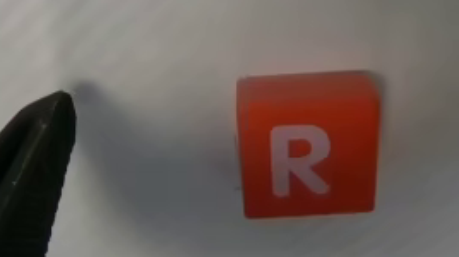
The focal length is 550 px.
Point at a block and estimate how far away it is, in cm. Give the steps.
Location: (310, 112)
Endpoints: (306, 73), (313, 214)
Size in the image = √((313 - 306)² + (214 - 73)²) = 141 px
True size ≈ 3.1 cm
Distance from the camera = focal length · true size / size in the image = 550 · 3.1 / 141 = 12.1 cm
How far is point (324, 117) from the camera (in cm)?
11.2
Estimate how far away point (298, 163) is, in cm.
11.6
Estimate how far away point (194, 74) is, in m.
0.125
